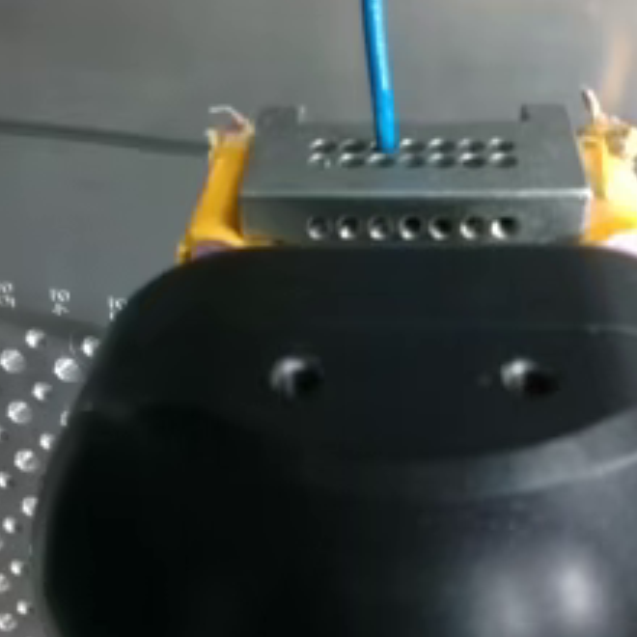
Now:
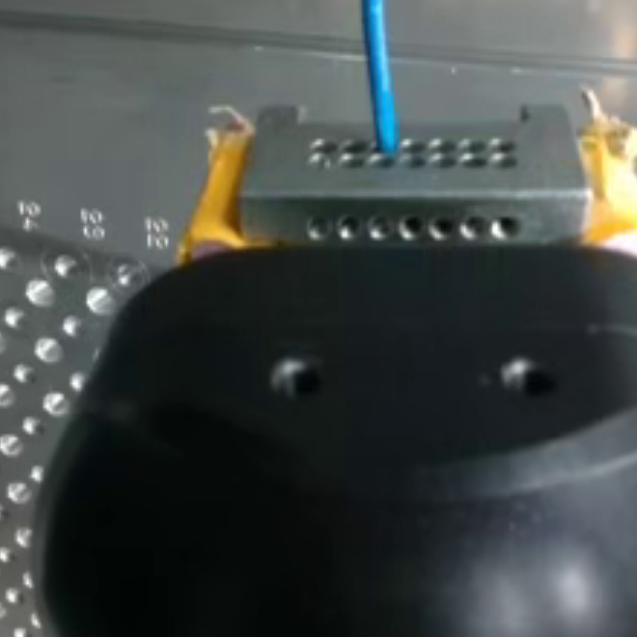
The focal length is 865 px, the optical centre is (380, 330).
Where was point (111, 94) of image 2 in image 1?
[139, 196]
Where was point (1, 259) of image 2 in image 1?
[31, 338]
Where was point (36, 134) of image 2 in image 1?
[68, 229]
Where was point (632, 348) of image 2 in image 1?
on the gripper
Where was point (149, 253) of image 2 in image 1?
hidden
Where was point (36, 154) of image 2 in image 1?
[67, 247]
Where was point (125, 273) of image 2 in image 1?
hidden
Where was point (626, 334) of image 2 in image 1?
on the gripper
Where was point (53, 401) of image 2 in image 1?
hidden
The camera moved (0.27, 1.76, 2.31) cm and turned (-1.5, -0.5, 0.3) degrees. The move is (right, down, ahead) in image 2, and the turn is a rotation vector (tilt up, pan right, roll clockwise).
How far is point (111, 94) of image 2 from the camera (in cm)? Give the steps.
In image 1: (139, 196)
Lens distortion: small
Corrected for the turn = (139, 196) rotated by (1.5, 0.5, -0.3) degrees = (145, 174)
Parallax in y = 174 - 94 = 80 px
Pixels from centre = 174 - 330 = -156 px
Depth = (focal length * move down - pixels from centre * move ahead) / parallax = (865 * 1.76 - (-156) * 2.31) / 80 = (1522.4 - (-360.36)) / 80 = 1882.76 / 80 = 23.5 cm
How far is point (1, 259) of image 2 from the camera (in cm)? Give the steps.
In image 1: (31, 338)
Lens distortion: small
Corrected for the turn = (31, 338) rotated by (1.5, 0.5, -0.3) degrees = (40, 317)
Parallax in y = 317 - 259 = 58 px
Pixels from centre = 317 - 330 = -13 px
Depth = (focal length * move down - pixels from centre * move ahead) / parallax = (865 * 1.76 - (-13) * 2.31) / 58 = (1522.4 - (-30.03)) / 58 = 1552.43 / 58 = 26.8 cm
